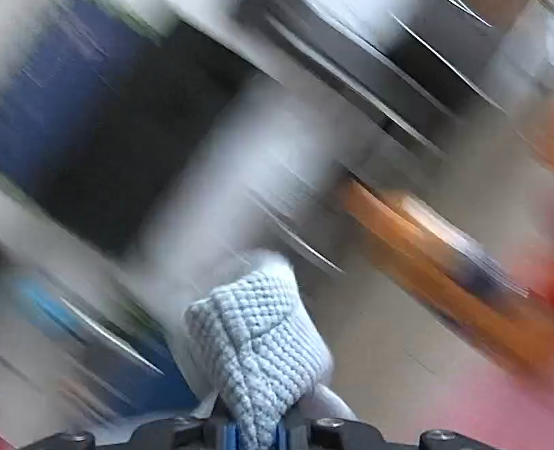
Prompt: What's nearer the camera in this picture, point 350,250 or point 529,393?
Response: In this photo, of point 350,250 and point 529,393, the one closer to the camera is point 529,393.

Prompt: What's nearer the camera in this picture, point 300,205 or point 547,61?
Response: In this photo, of point 300,205 and point 547,61, the one closer to the camera is point 547,61.

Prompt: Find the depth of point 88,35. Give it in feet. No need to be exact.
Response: As far as I can tell, point 88,35 is 8 feet from the camera.

